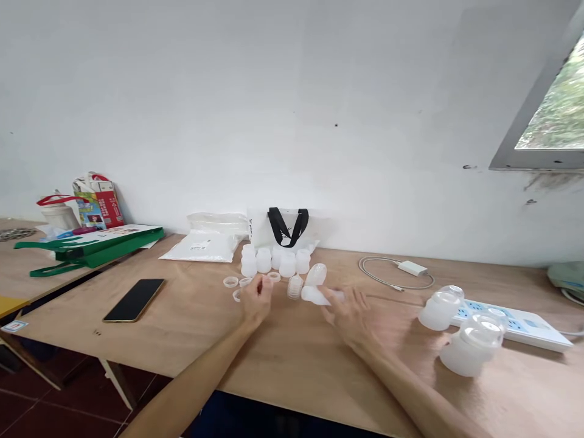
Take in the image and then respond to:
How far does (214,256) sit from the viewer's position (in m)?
0.641

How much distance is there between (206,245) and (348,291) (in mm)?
527

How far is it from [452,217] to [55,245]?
1.377 meters

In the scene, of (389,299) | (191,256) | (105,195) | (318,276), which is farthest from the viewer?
(105,195)

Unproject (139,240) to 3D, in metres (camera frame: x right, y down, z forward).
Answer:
(-0.651, 0.121, 0.738)

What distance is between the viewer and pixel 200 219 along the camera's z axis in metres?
0.834

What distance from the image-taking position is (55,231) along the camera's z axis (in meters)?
0.657

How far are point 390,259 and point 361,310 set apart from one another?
479 millimetres

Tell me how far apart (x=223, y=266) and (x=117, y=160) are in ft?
2.627

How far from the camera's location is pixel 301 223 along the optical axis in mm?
635

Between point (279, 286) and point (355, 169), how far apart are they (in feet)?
1.892

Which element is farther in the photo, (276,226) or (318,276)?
(276,226)

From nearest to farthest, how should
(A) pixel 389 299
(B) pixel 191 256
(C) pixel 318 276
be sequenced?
(C) pixel 318 276 < (A) pixel 389 299 < (B) pixel 191 256

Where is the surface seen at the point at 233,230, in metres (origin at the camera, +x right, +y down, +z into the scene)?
(-0.264, 0.070, 0.841)

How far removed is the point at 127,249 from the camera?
682mm

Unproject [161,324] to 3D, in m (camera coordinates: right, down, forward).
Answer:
(-0.293, 0.316, 0.391)

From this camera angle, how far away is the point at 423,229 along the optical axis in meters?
0.811

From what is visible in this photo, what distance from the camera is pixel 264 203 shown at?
768mm

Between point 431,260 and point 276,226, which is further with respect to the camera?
point 431,260

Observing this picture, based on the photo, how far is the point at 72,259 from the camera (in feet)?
1.948

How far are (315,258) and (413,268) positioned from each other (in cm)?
31.6

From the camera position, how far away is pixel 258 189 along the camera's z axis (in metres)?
0.755

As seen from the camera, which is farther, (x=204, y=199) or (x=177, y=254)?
(x=204, y=199)
